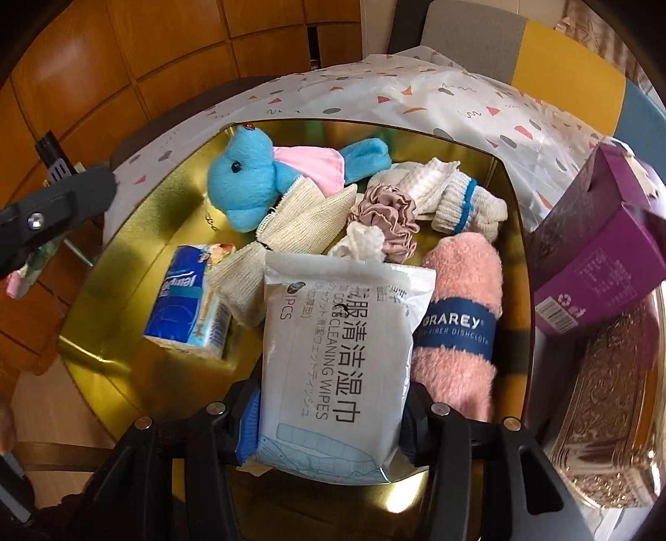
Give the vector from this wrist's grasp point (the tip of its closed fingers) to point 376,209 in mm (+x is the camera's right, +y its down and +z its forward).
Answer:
(26, -81, 4)

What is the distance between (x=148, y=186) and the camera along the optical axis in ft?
0.91

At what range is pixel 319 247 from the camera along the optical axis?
0.494 feet

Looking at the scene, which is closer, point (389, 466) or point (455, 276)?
point (389, 466)

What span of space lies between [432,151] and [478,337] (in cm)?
16.3

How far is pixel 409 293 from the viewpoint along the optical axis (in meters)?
0.11

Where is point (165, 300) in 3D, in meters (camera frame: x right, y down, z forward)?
(-0.103, 0.006, 0.140)

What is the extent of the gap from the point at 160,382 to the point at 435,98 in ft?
1.58

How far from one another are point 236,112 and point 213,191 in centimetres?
33.8

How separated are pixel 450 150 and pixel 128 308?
306mm

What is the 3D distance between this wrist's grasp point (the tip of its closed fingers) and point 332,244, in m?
0.07

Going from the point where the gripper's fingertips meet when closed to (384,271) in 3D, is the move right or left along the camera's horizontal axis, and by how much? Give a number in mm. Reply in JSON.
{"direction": "right", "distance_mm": 24}

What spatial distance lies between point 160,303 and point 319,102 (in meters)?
0.38

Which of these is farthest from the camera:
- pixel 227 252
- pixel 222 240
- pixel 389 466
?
pixel 222 240

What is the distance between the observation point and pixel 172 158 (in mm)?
311

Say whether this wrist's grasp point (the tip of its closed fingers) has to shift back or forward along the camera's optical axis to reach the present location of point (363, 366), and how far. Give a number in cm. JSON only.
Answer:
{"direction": "back", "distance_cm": 4.2}

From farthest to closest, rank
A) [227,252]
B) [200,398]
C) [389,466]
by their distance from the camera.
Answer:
[227,252] > [200,398] > [389,466]

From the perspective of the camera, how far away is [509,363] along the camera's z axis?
0.311ft

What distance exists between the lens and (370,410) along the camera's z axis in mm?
79

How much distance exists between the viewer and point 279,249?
13.5 cm

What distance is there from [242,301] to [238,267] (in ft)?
0.06

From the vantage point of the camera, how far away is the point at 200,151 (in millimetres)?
203

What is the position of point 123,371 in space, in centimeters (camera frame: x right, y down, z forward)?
(-15.8, 6.2, 14.4)

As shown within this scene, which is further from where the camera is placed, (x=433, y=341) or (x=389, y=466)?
(x=433, y=341)

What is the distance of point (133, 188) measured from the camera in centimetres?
28.6

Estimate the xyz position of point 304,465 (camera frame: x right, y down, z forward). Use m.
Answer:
(-0.008, 0.062, 0.075)
